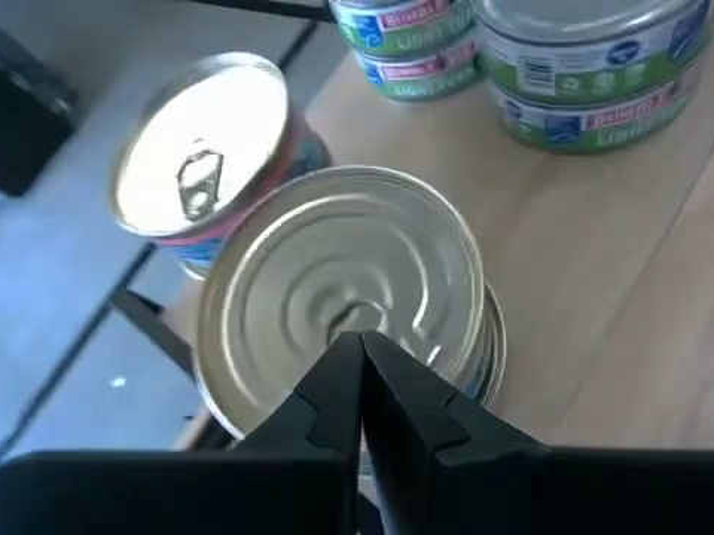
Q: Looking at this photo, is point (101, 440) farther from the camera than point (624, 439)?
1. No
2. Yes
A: 2. Yes
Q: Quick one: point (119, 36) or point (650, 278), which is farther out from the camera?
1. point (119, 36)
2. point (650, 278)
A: 1. point (119, 36)
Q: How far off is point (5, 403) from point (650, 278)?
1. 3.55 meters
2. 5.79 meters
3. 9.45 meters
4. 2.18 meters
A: 4. 2.18 meters
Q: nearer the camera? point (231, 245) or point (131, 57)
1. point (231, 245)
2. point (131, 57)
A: 1. point (231, 245)
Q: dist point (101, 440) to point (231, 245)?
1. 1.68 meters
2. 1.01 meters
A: 1. 1.68 meters
